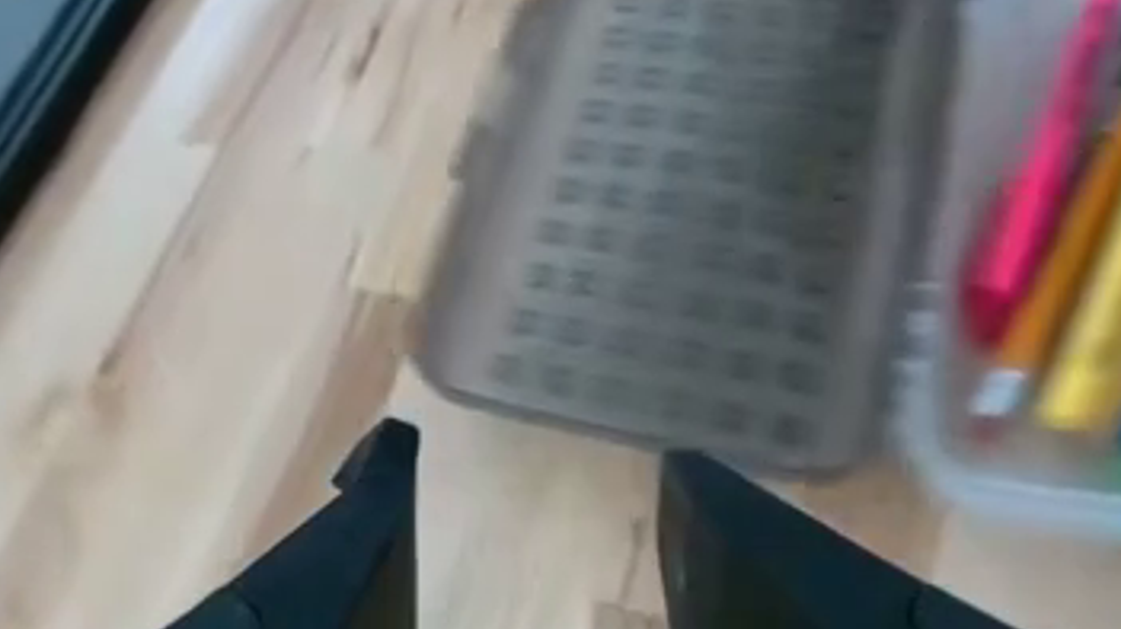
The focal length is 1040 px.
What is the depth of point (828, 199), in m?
0.331
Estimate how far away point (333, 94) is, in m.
0.443
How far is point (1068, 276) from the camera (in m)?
0.287
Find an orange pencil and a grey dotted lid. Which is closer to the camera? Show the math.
Orange pencil: at (1045, 304), depth ≈ 28.7 cm
Grey dotted lid: at (697, 161), depth ≈ 35.4 cm
Depths: 28.7 < 35.4
Answer: orange pencil
